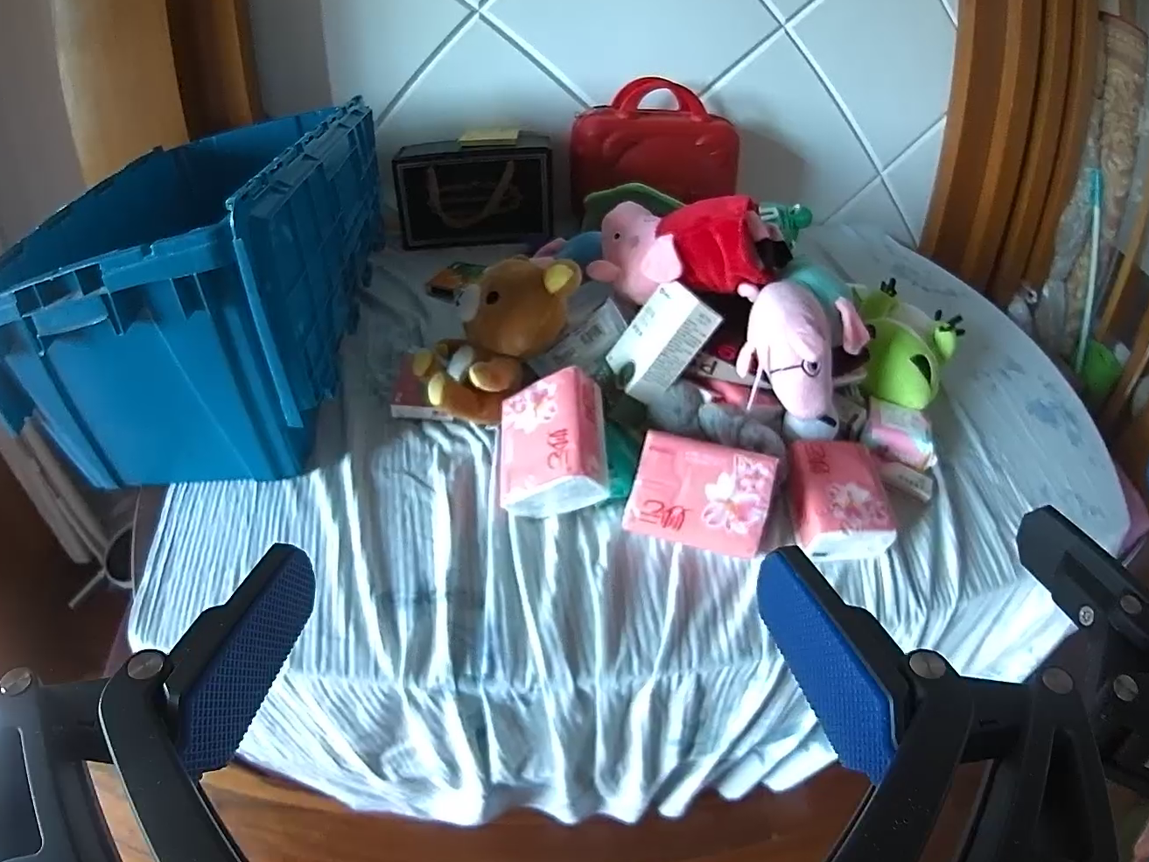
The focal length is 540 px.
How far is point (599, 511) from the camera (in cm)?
48.6
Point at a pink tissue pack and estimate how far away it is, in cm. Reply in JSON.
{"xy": [701, 494], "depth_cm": 41.8}
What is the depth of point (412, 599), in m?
0.417
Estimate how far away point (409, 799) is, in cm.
55.5
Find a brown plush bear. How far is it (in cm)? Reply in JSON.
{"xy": [515, 309], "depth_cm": 50.8}
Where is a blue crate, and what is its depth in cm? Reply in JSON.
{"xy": [171, 320], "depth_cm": 36.6}
